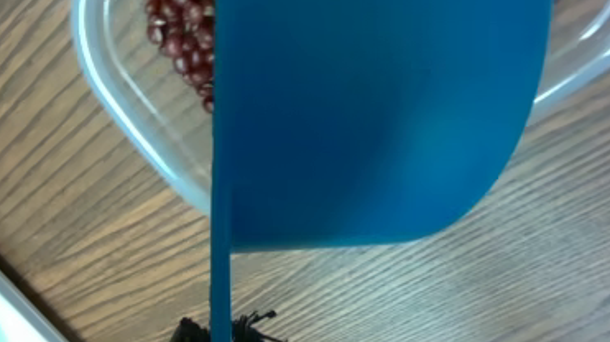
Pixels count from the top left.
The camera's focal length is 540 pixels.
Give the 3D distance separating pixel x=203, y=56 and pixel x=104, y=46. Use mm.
~44 mm
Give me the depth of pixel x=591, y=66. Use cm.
~15.9 cm
